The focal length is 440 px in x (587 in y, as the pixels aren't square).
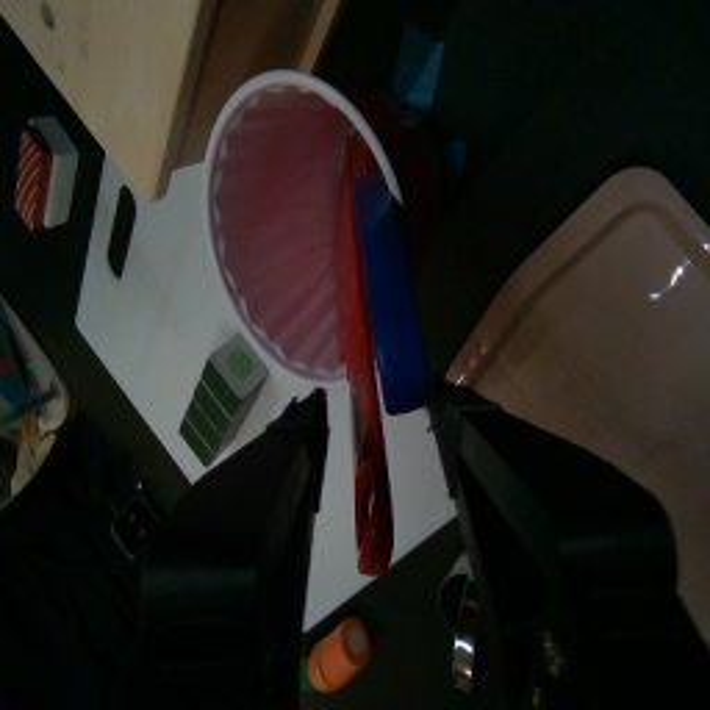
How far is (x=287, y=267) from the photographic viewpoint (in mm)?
246

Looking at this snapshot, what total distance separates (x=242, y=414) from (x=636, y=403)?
0.30 metres

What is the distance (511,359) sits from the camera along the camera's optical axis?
26.9 centimetres

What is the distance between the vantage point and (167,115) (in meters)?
0.20

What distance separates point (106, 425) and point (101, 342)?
3.74 inches

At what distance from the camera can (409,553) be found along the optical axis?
1.197 ft

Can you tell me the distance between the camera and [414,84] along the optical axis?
247 millimetres

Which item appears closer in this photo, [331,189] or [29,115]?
[331,189]

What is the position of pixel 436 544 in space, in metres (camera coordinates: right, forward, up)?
(0.063, 0.347, -0.114)

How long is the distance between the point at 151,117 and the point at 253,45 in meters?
0.06

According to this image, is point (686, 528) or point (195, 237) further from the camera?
point (195, 237)

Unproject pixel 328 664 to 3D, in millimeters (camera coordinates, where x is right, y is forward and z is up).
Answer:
(-29, 421, -225)

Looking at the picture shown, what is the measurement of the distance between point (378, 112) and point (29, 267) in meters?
0.51

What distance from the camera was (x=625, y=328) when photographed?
234 millimetres

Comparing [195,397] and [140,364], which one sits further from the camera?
[140,364]

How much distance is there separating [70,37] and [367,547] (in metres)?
0.23

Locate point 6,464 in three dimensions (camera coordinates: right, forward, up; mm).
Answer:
(-609, 745, -141)

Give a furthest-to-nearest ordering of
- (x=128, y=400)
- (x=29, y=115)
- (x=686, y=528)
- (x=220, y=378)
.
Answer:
(x=128, y=400), (x=29, y=115), (x=220, y=378), (x=686, y=528)

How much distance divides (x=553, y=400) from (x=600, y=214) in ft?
0.29

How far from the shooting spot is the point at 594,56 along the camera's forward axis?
0.20m

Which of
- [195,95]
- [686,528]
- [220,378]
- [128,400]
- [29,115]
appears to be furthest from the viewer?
[128,400]

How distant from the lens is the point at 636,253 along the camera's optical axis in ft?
0.73

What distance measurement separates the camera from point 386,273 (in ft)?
0.44
